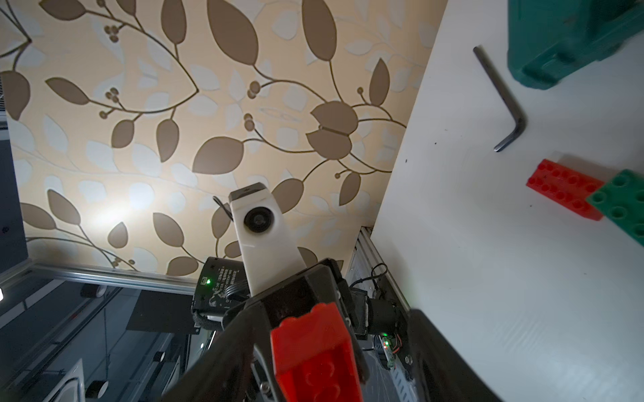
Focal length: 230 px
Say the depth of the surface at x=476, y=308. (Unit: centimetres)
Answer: approximately 30.2 centimetres
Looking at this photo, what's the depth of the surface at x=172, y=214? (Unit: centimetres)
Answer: approximately 69.3 centimetres
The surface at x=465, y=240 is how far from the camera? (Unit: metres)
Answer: approximately 0.338 metres
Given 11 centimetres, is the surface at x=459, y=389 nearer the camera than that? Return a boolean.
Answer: true
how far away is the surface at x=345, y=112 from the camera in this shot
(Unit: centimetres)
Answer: approximately 61.9 centimetres
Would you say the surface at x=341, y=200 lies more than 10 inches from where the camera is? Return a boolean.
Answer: true
